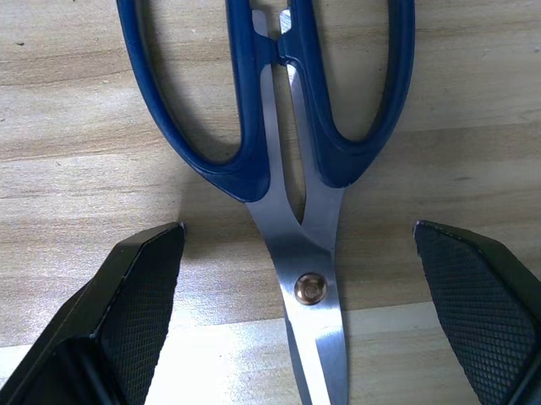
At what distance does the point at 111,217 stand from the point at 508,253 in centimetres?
11.0

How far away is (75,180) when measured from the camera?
0.107 meters

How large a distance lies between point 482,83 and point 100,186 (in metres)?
0.133

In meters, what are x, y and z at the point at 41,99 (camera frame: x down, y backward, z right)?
(-0.033, -0.104, -0.072)

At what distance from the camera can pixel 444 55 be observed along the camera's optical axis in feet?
0.363

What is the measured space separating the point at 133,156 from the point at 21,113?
0.037 m

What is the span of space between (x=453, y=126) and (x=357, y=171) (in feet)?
0.138

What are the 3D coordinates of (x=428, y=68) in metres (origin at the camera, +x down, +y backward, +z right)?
(-0.046, -0.111, 0.054)

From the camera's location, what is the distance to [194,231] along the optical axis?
0.109 metres

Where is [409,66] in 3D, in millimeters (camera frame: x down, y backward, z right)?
(-42, -101, 43)

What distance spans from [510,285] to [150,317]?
7.6cm

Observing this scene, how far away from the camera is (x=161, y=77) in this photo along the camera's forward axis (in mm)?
105

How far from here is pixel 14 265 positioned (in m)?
0.107

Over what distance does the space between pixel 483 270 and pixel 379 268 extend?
0.046m

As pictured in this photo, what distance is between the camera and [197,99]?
0.349 feet

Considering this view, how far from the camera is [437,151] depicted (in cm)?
11.3

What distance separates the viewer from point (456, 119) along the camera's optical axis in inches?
4.46

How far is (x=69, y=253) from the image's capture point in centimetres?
10.8
